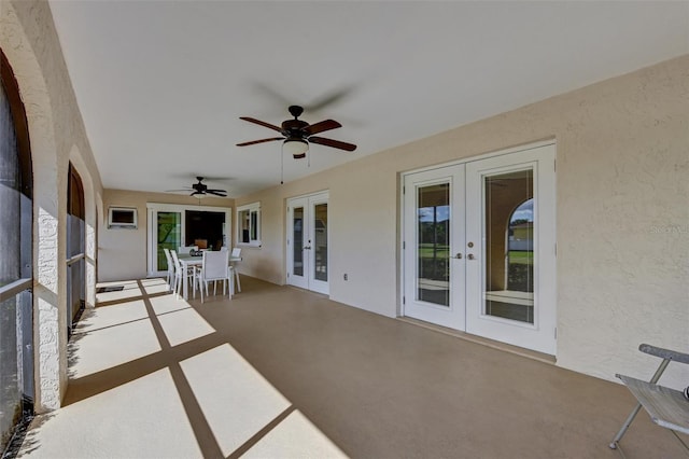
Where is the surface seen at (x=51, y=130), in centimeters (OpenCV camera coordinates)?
(-180, -61, 185)

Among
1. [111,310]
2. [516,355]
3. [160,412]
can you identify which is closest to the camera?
[160,412]

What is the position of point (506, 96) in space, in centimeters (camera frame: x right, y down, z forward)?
(145, -119, 270)

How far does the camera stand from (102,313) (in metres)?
4.38

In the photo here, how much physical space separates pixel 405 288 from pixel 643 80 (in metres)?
3.07

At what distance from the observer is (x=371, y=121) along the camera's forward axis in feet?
10.7

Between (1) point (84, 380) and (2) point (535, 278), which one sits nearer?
(1) point (84, 380)

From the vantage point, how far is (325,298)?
544cm

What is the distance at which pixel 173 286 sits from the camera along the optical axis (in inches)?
233

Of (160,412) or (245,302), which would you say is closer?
(160,412)

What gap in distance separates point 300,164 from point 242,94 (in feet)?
8.20

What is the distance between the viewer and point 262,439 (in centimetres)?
173

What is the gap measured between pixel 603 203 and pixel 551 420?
1.71 m

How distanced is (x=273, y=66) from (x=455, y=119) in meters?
1.98

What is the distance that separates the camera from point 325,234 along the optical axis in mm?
5895

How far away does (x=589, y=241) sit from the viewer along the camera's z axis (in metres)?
2.51

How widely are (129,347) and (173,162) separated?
10.2 feet

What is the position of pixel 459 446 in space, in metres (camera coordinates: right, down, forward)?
(0.64, 1.21, 1.68)

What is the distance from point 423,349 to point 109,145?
190 inches

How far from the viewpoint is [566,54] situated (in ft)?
6.83

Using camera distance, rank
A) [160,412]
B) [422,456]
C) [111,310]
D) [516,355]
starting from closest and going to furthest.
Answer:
[422,456], [160,412], [516,355], [111,310]

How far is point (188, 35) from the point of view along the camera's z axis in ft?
6.16

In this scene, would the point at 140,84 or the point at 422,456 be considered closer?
the point at 422,456
